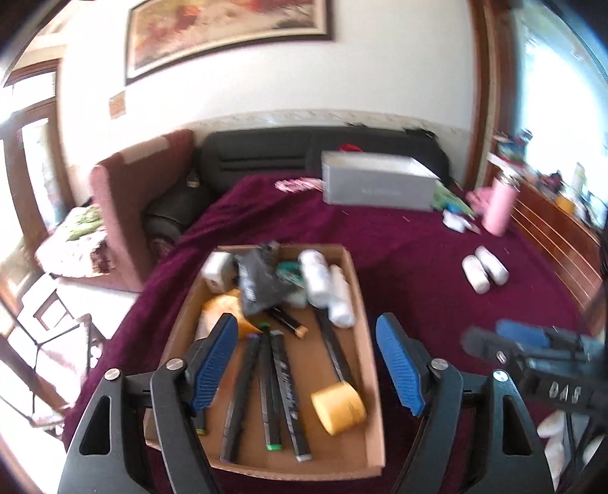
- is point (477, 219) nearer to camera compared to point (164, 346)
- no
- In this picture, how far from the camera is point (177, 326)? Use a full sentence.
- The camera sees point (177, 326) at a depth of 225 millimeters.
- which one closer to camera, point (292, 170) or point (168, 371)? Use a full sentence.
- Of the two, point (292, 170) and point (168, 371), the one nearest the camera is point (168, 371).
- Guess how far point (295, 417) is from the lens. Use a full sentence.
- The distance between the camera and point (295, 417) comes out to 167 millimeters.
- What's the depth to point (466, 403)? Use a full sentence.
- The estimated depth of point (466, 403) from the camera is 60 millimeters.
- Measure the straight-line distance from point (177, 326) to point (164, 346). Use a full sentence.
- The distance of point (177, 326) from point (164, 346) is about 44 millimeters.
